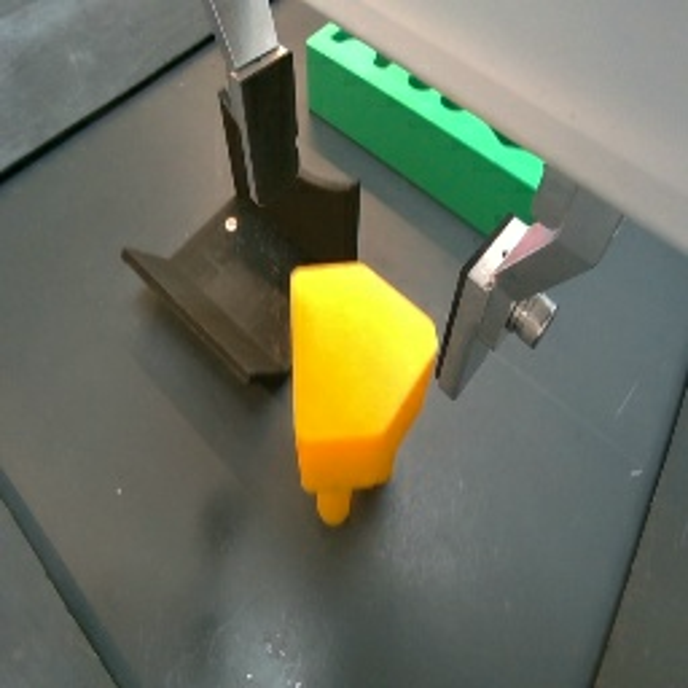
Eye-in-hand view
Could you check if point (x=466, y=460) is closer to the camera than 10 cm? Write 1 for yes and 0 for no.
0
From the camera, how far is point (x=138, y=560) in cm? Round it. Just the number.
23
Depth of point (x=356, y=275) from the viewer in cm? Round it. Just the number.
18
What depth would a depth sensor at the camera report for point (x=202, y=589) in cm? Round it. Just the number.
22
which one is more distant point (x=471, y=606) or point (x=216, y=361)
point (x=216, y=361)
